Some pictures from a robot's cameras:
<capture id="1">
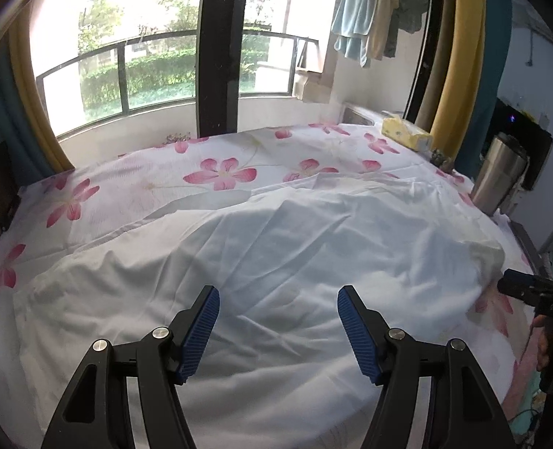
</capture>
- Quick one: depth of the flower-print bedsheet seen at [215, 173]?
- around 30.8 cm
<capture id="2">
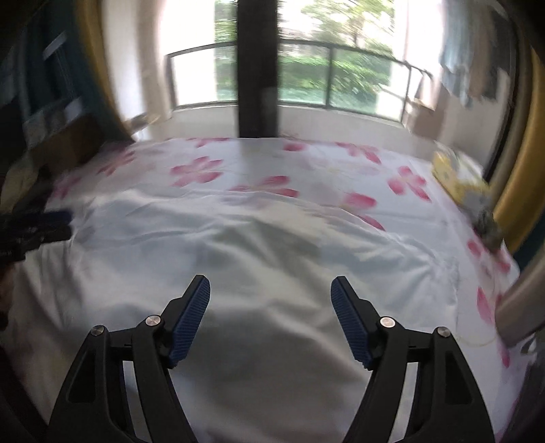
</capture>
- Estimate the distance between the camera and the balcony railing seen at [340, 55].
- around 121.6 cm
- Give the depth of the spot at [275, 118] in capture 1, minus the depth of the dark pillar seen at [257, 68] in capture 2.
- 155.0 cm
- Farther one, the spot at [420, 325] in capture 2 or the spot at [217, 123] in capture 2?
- the spot at [217, 123] in capture 2
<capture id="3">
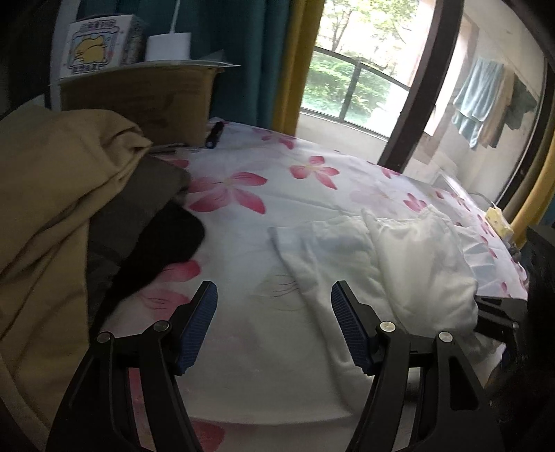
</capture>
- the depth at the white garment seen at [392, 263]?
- around 19.4 cm
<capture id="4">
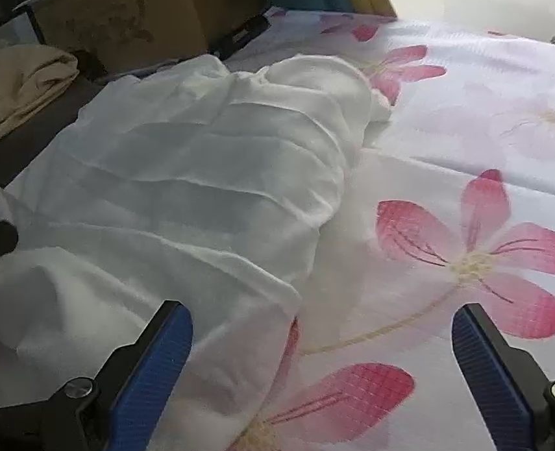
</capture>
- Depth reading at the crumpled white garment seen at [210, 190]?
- around 15.0 cm
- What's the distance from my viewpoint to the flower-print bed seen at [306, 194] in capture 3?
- around 28.3 cm
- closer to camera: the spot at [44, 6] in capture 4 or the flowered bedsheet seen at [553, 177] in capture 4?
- the flowered bedsheet seen at [553, 177] in capture 4
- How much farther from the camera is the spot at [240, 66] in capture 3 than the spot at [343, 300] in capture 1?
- 18.4 cm
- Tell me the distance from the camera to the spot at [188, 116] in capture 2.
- around 168.5 cm
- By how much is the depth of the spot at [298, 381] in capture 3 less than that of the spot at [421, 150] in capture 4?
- 10.2 cm
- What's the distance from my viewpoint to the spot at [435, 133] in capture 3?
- around 152.5 cm
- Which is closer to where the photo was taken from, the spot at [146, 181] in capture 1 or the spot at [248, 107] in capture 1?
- the spot at [146, 181] in capture 1
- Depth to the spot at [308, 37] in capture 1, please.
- around 154.4 cm
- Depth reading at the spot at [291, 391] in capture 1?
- around 12.2 cm
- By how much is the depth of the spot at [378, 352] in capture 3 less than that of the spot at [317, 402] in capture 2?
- 4.1 cm
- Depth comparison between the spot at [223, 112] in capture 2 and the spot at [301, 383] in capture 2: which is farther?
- the spot at [223, 112] in capture 2
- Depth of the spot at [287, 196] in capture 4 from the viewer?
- around 14.1 cm
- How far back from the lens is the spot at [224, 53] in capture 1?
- around 35.8 cm
